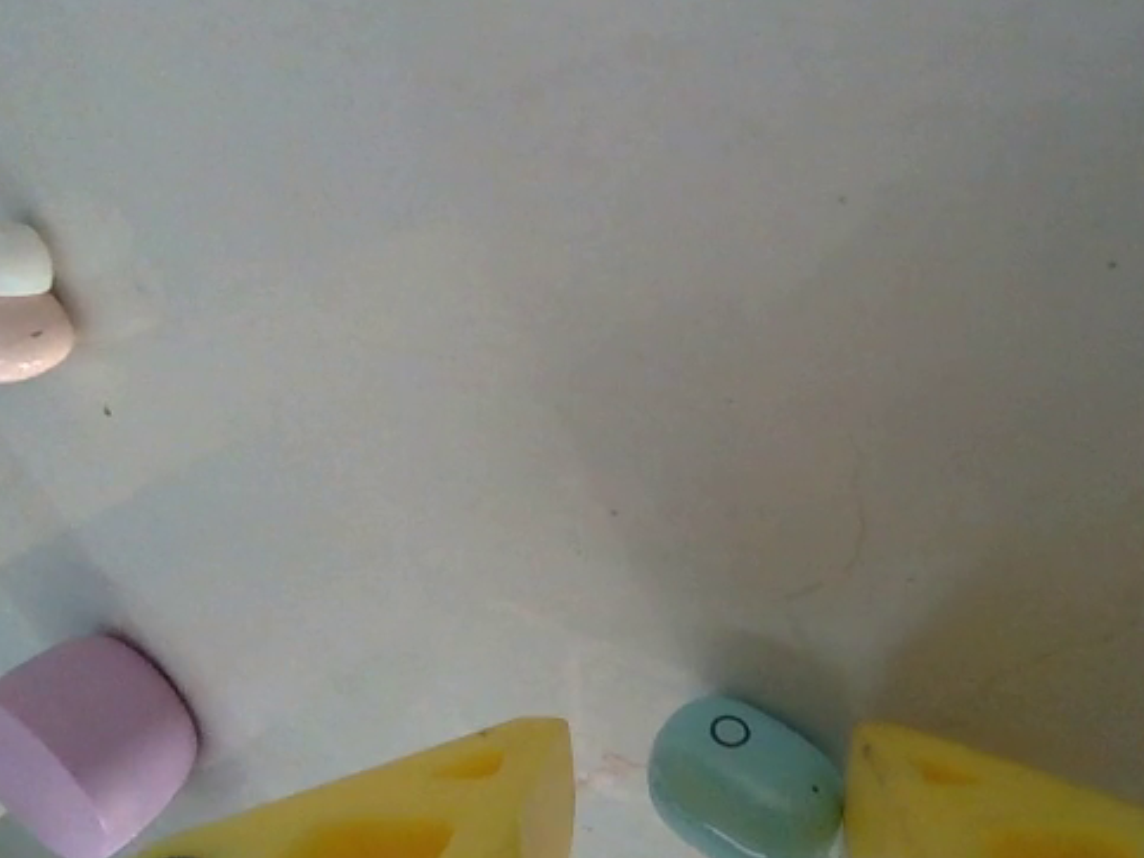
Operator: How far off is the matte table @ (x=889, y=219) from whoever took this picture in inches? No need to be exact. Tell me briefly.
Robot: 3 inches.
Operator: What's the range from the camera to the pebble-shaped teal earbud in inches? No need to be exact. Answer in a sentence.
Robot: I'd estimate 4 inches.
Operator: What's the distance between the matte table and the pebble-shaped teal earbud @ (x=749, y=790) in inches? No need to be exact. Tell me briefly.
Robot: 2 inches or so.
